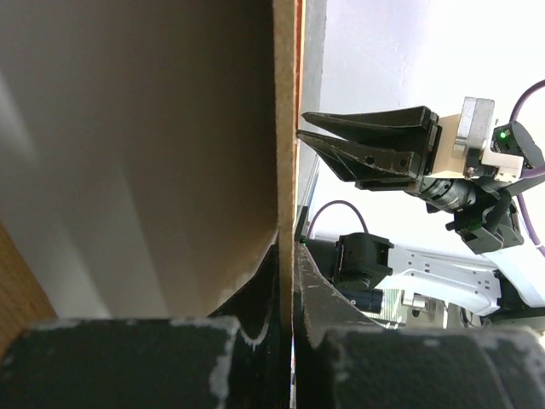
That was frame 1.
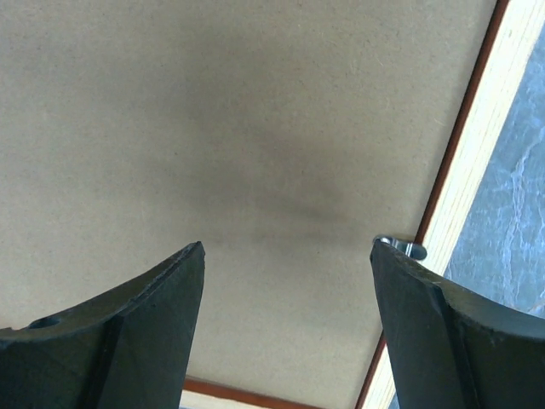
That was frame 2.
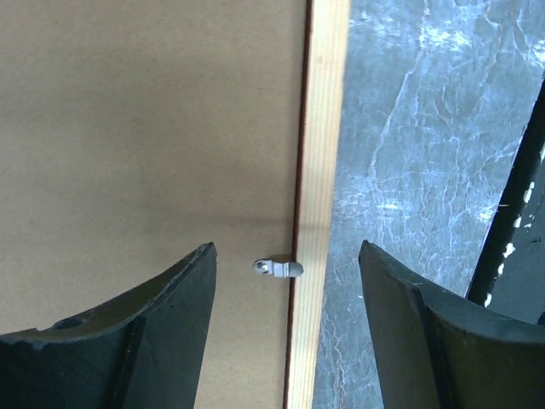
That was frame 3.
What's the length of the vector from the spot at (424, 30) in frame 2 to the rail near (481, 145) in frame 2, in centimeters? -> 4.9 centimetres.
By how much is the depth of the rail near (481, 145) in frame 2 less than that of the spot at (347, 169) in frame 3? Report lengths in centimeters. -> 3.6 centimetres.
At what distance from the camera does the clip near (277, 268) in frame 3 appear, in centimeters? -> 17.2 centimetres.
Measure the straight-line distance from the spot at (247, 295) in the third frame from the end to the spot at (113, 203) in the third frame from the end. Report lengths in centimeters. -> 7.0 centimetres.
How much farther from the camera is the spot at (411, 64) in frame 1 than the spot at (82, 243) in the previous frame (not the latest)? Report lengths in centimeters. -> 48.5 centimetres.
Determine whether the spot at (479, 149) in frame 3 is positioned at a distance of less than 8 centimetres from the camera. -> No.
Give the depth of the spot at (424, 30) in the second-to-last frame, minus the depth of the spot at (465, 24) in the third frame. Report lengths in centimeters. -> -2.4 centimetres.
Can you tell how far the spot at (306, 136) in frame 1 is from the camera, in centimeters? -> 37.3 centimetres.
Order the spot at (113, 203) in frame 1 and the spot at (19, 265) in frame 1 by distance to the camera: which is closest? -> The spot at (19, 265) in frame 1.
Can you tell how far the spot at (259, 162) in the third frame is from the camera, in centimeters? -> 15.8 centimetres.
